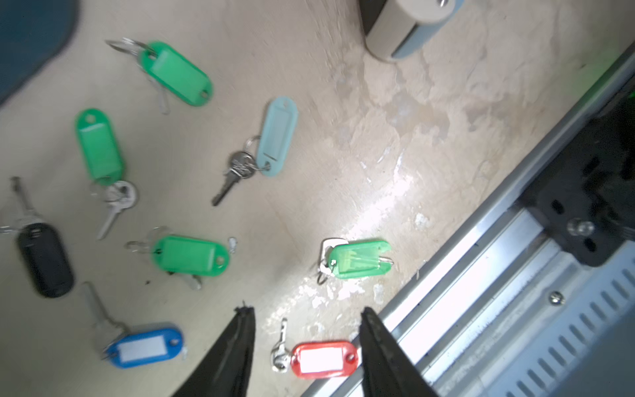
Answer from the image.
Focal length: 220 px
For the fingertips to be even with the green key fob near (96,137), the arm must advance 7.7 cm.
In this image, the green key fob near (96,137) sits on the gripper's left.
